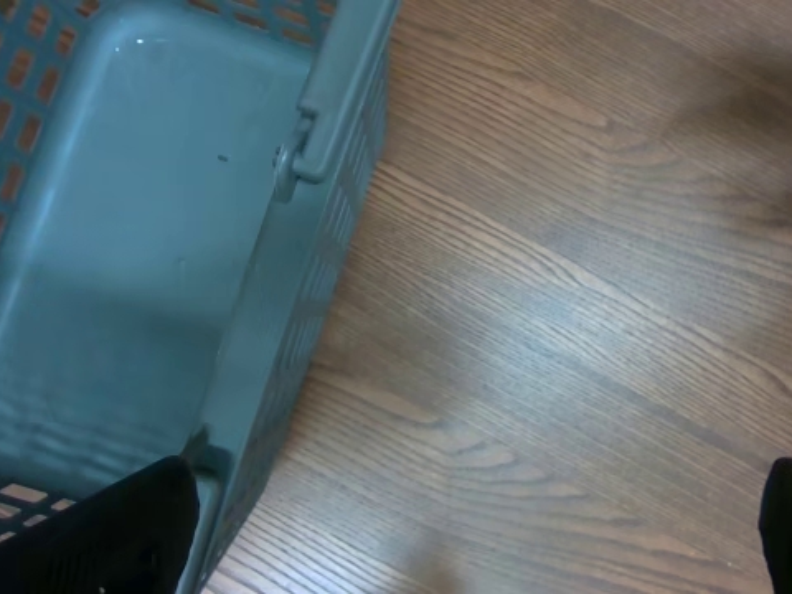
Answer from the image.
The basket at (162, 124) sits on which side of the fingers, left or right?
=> It's left for the basket at (162, 124).
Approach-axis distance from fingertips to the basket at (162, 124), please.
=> That'd be 0.358 m.
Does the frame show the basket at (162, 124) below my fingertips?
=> No.
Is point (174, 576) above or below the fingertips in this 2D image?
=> In the 2D image, point (174, 576) is below the fingertips.
